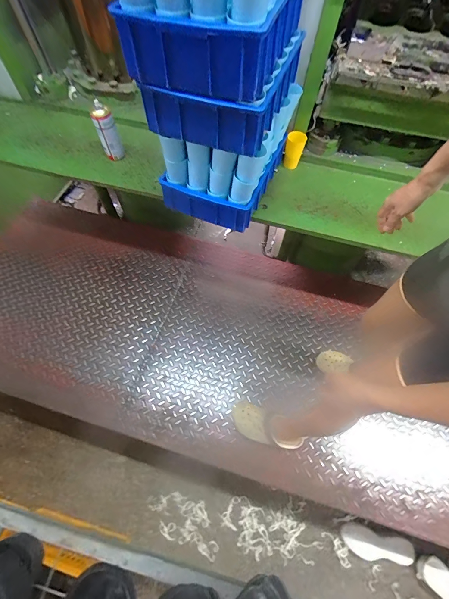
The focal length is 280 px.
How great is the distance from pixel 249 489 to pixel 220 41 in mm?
1512

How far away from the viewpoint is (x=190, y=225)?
5.433 feet

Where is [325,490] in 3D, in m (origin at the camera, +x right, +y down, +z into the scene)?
(0.322, 0.606, 0.880)

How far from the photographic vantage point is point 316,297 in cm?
119.3

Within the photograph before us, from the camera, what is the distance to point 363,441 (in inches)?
38.06

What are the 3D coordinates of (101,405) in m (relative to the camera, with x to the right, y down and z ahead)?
(-0.431, 0.370, 0.970)

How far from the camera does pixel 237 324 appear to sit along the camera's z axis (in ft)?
3.723

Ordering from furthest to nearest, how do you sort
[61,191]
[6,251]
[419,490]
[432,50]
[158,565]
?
[61,191] > [6,251] > [419,490] > [432,50] > [158,565]

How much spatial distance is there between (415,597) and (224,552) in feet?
2.482

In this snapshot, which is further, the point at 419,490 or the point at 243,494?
the point at 243,494

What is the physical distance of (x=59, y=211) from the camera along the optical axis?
4.254ft

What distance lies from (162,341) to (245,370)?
343 mm

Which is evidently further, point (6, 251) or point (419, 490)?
point (6, 251)

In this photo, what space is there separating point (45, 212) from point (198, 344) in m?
0.931

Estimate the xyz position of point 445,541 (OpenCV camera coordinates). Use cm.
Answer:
(65.1, 71.4, 81.7)

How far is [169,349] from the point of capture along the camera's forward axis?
108.1 cm

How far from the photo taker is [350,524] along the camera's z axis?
46.41 inches

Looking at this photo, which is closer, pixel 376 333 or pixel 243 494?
pixel 376 333

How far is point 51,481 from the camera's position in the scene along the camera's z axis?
119.7 cm

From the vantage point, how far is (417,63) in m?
0.691

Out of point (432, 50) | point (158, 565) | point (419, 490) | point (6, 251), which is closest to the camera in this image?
point (158, 565)

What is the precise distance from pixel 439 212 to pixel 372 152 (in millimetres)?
316

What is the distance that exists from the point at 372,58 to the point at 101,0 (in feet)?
3.190
